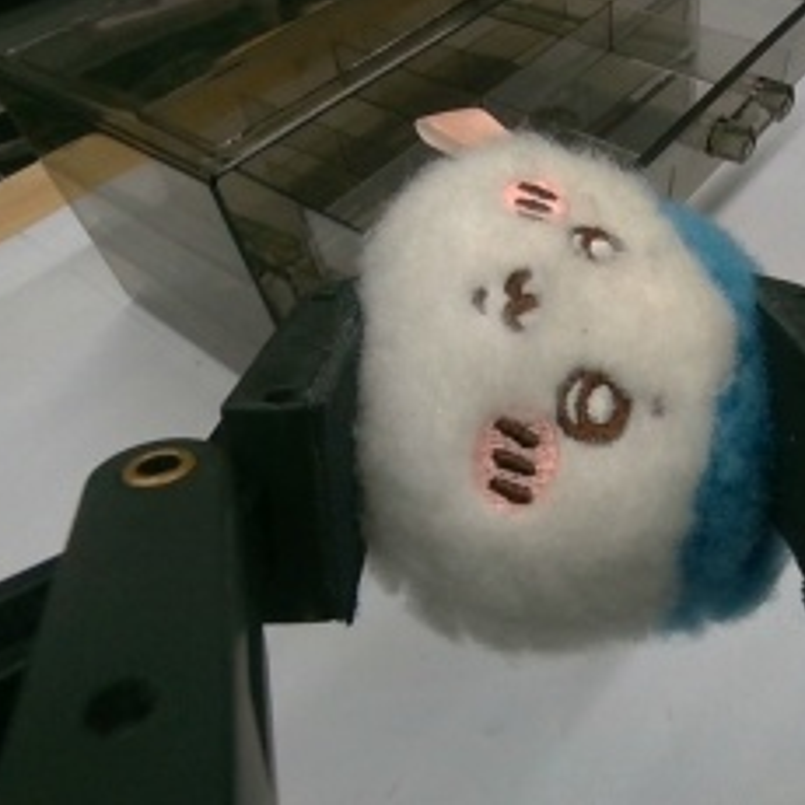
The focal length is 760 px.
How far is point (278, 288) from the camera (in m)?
0.212
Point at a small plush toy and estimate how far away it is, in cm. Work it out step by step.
Pixel: (565, 404)
Endpoints: (363, 394), (760, 357)
Apparent size = sqrt((760 - 363)^2 + (394 - 357)^2) = 399 px
Real size: about 5.0 cm
Depth = focal length * real size / apparent size = 760 * 5.0 / 399 = 9.5 cm
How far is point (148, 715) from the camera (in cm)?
5.0
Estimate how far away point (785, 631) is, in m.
0.196
